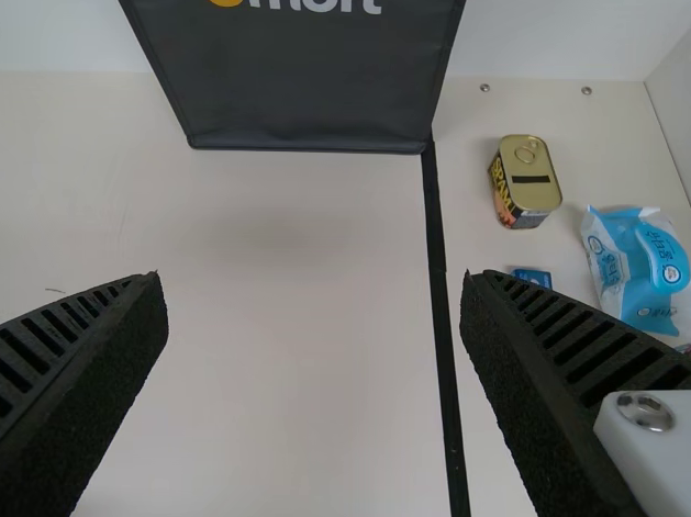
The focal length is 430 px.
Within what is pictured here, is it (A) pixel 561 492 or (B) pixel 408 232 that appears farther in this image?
(B) pixel 408 232

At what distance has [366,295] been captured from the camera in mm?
458

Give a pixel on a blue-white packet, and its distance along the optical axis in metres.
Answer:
(641, 268), 0.417 metres

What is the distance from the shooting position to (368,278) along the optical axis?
0.465 m

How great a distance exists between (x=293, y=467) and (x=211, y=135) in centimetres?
37.8

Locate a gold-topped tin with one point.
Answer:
(527, 181)

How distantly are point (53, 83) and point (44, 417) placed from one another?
26.11 inches

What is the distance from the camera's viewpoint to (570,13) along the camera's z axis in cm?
51.1

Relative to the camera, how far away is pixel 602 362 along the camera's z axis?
78 millimetres

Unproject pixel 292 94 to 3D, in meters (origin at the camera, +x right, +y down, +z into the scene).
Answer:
(-0.056, -0.175, 0.460)

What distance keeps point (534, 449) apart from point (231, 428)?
0.377 meters

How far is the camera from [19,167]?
1.686 ft

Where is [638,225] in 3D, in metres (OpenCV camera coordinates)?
(0.297, -0.033, 0.433)

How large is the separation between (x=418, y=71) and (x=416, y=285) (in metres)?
0.220

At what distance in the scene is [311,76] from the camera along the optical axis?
17.22 inches

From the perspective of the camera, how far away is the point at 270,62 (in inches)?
16.64

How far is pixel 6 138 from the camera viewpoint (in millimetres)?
531

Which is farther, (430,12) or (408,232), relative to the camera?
(408,232)
